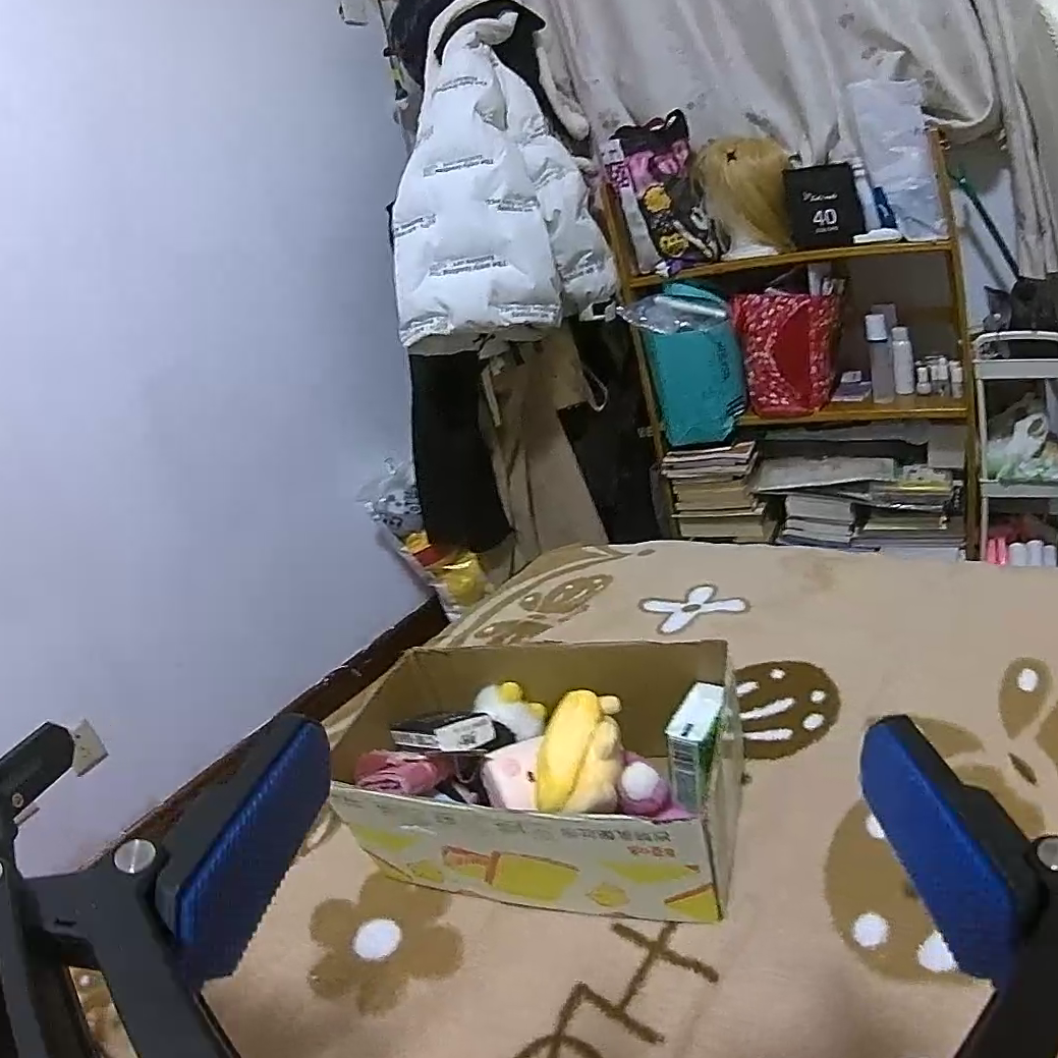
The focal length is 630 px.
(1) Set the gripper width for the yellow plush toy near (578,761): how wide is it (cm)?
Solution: Somewhere near 4.5 centimetres.
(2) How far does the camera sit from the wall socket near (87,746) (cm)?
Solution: Roughly 87.4 centimetres from the viewpoint.
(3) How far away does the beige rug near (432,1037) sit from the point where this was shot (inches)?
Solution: 10.5 inches.
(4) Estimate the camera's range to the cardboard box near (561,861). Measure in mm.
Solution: 313 millimetres from the camera.
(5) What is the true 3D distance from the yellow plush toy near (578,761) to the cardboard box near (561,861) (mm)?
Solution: They're about 62 millimetres apart.
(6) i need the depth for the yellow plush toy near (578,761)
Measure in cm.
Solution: It's roughly 31.3 centimetres from the lens.
